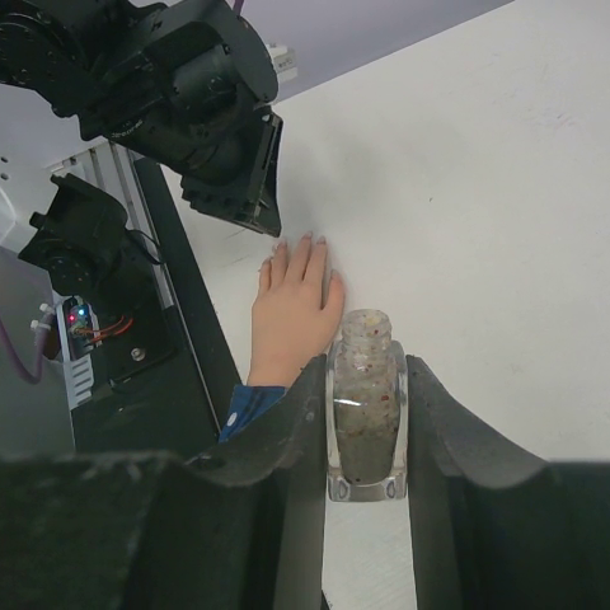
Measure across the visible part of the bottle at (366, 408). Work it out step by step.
Real size ≈ 4.8 cm
Endpoints: (366, 310), (366, 501)
Size in pixels = 501 - 310 = 191 px
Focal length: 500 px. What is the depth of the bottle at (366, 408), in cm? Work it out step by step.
Depth = focal length · real size / size in pixels = 500 · 4.8 / 191 = 12.6 cm
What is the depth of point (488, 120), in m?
0.636
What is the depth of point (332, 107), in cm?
70.1
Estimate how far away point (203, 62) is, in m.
0.301
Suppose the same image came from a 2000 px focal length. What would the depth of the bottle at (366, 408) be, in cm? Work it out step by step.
Depth = focal length · real size / size in pixels = 2000 · 4.8 / 191 = 50.3 cm
